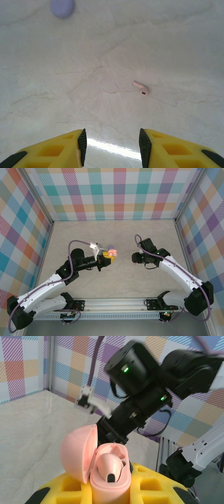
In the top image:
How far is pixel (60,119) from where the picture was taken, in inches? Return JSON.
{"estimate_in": 10.9}

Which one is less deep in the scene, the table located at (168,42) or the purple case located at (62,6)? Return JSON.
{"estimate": "table"}

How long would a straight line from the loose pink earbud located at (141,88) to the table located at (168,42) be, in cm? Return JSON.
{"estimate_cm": 8.9}

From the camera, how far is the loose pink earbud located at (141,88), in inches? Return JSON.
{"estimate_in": 9.3}

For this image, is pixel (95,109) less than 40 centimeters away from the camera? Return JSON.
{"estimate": true}

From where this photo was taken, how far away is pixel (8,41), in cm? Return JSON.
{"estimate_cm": 32.2}

